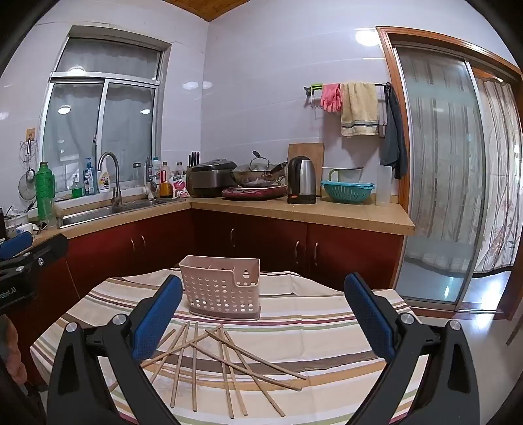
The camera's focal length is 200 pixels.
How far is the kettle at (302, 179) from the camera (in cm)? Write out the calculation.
Real size ≈ 14.4 cm
Opposite edges: (286, 180), (315, 179)
Size in the image = √((315 − 286)² + (180 − 179)²) = 29 px
Distance from the camera = focal length × real size ÷ size in the image = 200 × 14.4 ÷ 29 = 99.3 cm
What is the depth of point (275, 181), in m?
1.21
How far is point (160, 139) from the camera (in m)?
1.44
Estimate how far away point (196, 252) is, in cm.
121.6
